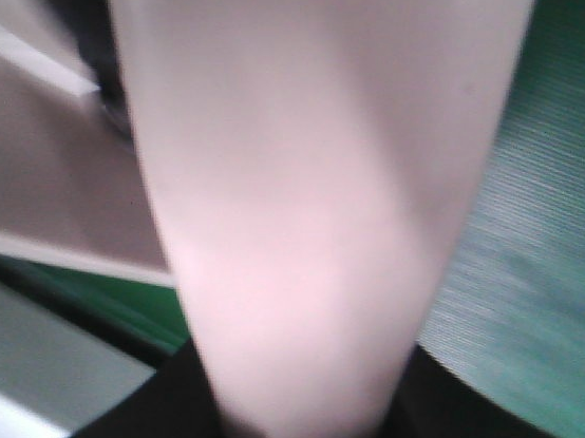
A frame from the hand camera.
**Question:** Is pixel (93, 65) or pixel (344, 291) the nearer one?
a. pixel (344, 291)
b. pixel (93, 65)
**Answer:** a

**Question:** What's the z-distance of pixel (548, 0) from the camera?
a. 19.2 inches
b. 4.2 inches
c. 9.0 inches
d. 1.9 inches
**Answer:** b

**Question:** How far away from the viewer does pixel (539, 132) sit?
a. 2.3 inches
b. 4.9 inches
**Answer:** b

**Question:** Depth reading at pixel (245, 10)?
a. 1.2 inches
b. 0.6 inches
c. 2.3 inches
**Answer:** c

